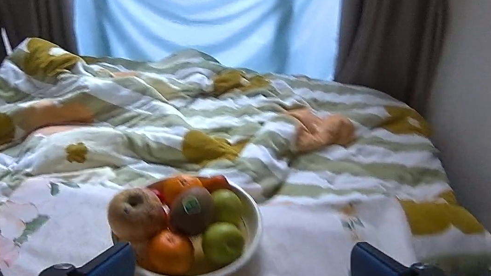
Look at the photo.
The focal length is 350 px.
[request] Can you estimate how wide the kiwi at (192, 210) actually is (mm)?
[reply] approximately 61 millimeters
[request] Depth reading at the kiwi at (192, 210) (mm)?
[reply] approximately 409 millimeters
[request] Please compute the straight-line distance between the bowl at (254, 218) and the kiwi at (192, 210). I need it in mm.
[reply] approximately 93 millimeters
